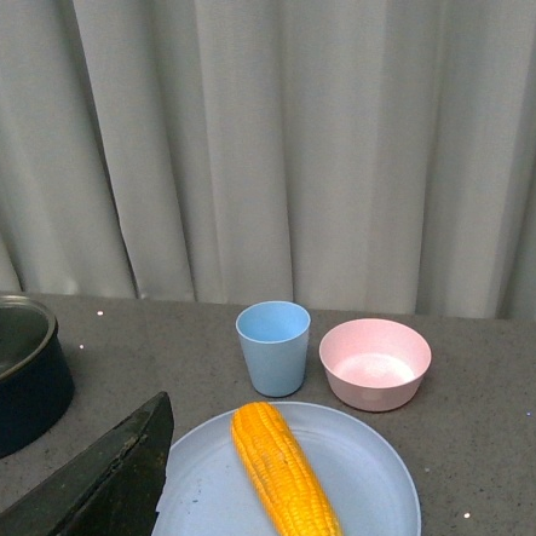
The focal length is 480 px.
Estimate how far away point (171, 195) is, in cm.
61.8
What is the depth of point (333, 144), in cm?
56.8
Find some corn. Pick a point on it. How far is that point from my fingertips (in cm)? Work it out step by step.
Where the fingertips would meet: at (359, 404), depth ≈ 10.0 cm
Corn: at (283, 480), depth ≈ 37.2 cm
Forward = object depth - fingertip depth = 37.2 - 10.0 = 27.2 cm
Right of the fingertips ≈ -3.7 cm
Down from the fingertips ≈ 12.0 cm
Straight-line distance = √(forward² + right² + down²) = √(27.2² + (-3.7)² + 12.0²) = 30.0 cm
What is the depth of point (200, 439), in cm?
44.0
